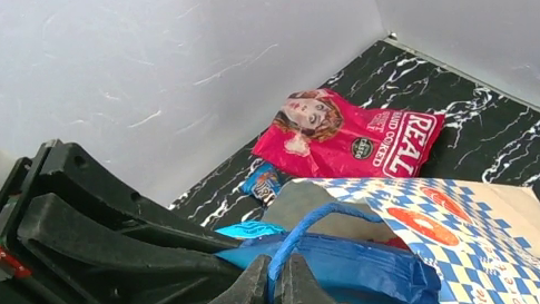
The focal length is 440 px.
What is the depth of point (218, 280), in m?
0.225
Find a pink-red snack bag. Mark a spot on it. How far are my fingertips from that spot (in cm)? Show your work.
Where the fingertips would meet: pixel (276, 261), depth ≈ 14.9 cm
Pink-red snack bag: pixel (323, 136), depth ≈ 62.8 cm
Forward = object depth - fingertip depth = 62.8 - 14.9 = 47.9 cm
Right of the fingertips ≈ 4.1 cm
Down from the fingertips ≈ -12.5 cm
Distance = sqrt(forward^2 + right^2 + down^2) = sqrt(47.9^2 + 4.1^2 + (-12.5)^2) = 49.7 cm
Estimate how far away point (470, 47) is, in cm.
69.7
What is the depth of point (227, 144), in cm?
82.3
